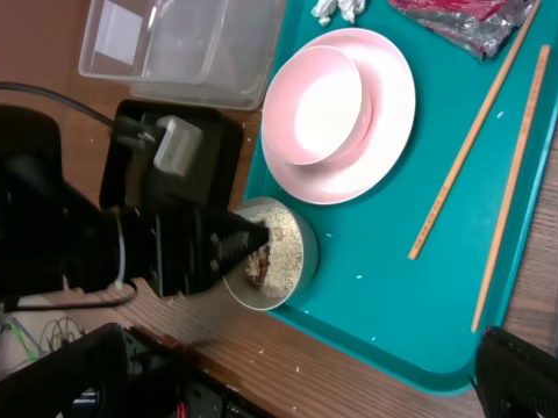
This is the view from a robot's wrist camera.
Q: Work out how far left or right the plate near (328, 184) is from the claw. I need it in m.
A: 0.028 meters to the right
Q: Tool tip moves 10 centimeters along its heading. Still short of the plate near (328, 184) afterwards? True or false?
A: true
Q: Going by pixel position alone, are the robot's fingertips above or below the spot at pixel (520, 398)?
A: above
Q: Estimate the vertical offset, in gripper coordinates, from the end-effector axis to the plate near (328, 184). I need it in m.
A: 0.073 meters down
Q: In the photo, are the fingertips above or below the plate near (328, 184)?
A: below
